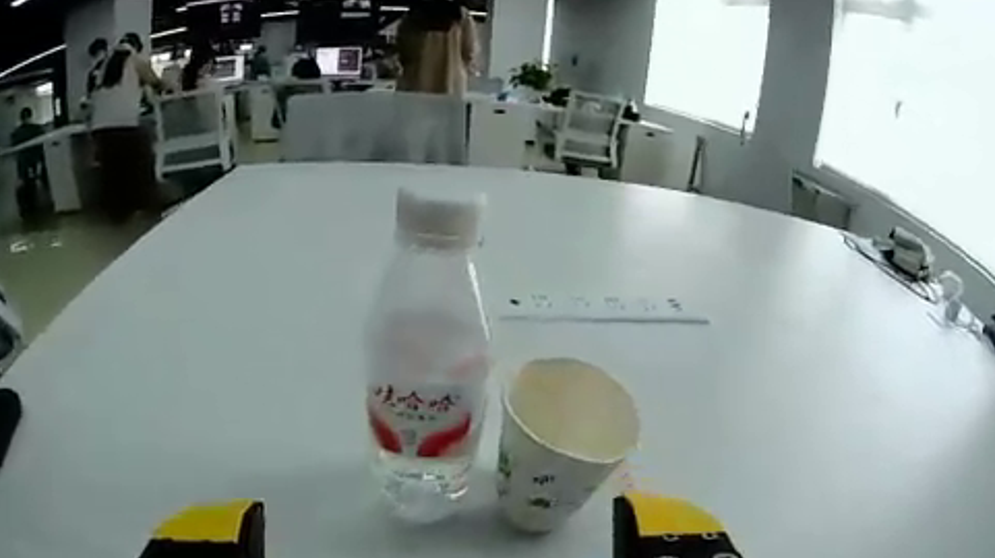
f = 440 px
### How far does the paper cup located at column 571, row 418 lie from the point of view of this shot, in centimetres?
Approx. 22.3 centimetres

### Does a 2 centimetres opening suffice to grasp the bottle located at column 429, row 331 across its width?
No

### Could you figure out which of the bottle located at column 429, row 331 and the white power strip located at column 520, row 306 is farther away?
The white power strip

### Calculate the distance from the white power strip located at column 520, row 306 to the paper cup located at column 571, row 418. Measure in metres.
Approx. 0.211 metres

